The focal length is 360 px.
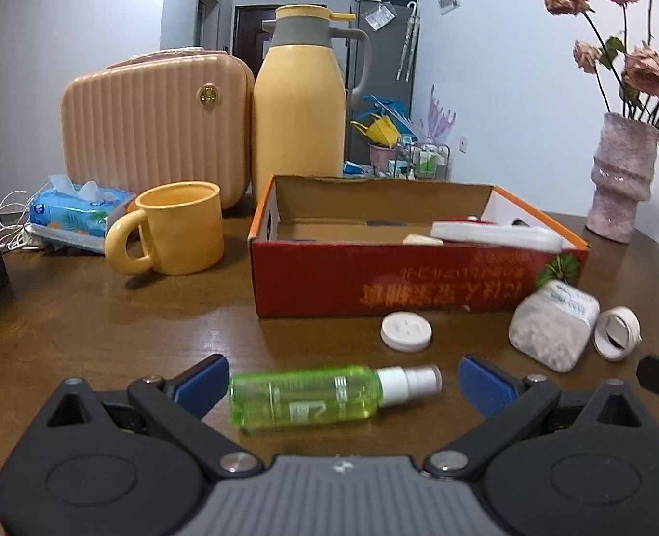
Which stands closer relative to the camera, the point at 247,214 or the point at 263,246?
the point at 263,246

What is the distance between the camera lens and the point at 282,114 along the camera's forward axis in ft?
1.472

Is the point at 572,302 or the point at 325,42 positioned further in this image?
the point at 325,42

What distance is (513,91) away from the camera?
1229mm

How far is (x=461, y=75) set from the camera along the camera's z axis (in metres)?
1.740

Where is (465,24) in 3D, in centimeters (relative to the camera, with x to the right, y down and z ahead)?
(74.6, -136.5, 157.4)

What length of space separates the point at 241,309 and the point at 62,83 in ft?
10.222

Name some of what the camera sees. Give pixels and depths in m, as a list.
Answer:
- green spray bottle (304, 396): 0.189 m
- white tape roll (616, 333): 0.244 m
- yellow mug (179, 228): 0.332 m
- open red cardboard box (396, 279): 0.286 m
- round white lid (406, 331): 0.274 m

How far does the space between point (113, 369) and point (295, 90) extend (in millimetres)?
391

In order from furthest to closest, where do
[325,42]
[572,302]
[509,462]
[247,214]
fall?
[247,214] → [325,42] → [572,302] → [509,462]

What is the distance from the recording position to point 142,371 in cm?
23.1

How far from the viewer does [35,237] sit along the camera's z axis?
367mm

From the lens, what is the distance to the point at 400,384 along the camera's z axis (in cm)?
20.4

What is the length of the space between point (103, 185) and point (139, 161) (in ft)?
0.245

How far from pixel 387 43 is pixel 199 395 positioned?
3113 millimetres

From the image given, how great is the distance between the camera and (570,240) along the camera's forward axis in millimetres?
323

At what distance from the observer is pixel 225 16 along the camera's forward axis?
348.0 centimetres

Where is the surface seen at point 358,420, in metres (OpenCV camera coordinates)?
(0.017, 0.094, 0.207)
